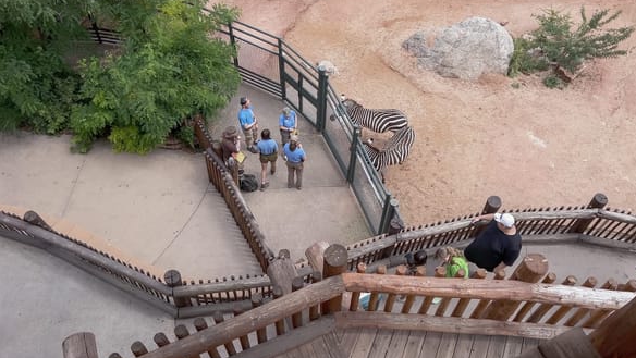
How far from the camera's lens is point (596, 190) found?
1190 cm

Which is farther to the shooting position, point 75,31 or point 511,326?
point 75,31

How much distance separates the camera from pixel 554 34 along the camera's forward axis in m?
15.5

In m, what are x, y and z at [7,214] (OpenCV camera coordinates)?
(-4.02, 0.46, 5.88)

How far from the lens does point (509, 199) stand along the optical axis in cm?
1155

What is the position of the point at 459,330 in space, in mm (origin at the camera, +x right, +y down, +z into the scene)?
(1364, 1464, 4382)

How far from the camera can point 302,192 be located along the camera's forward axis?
8909mm

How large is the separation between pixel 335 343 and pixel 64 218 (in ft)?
19.7

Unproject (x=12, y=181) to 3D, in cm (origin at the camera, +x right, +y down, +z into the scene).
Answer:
(-560, 4, 833)

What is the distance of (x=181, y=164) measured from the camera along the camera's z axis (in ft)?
29.6

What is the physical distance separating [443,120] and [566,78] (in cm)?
512

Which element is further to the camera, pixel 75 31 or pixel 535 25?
pixel 535 25

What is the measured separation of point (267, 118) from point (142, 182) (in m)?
3.16

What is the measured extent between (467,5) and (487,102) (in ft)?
20.3

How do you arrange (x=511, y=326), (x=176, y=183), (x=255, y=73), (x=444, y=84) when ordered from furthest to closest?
(x=444, y=84) > (x=255, y=73) > (x=176, y=183) > (x=511, y=326)

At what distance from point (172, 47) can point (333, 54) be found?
7.57 meters

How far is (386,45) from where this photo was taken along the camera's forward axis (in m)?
16.1

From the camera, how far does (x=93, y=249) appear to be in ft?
19.3

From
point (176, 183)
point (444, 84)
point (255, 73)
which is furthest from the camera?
point (444, 84)

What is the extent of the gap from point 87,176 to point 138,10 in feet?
11.2

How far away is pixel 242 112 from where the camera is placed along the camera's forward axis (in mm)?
8831

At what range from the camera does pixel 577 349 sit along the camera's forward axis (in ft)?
4.67

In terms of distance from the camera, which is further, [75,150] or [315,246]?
[75,150]
